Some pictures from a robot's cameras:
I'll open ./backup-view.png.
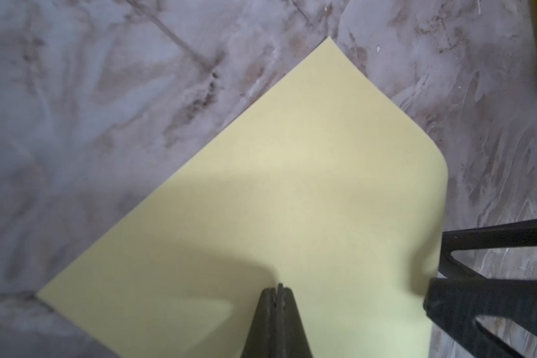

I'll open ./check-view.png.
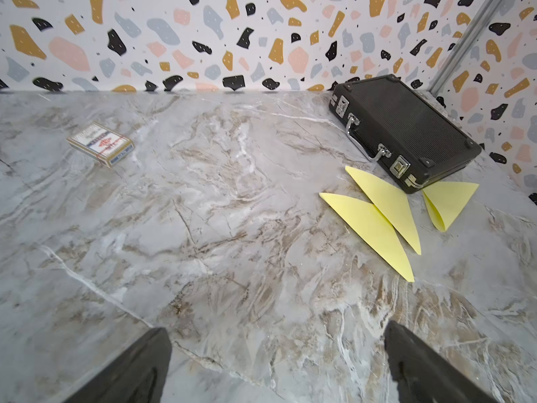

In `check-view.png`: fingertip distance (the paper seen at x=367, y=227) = 35.3 centimeters.
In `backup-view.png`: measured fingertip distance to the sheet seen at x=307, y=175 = 5.1 centimeters.
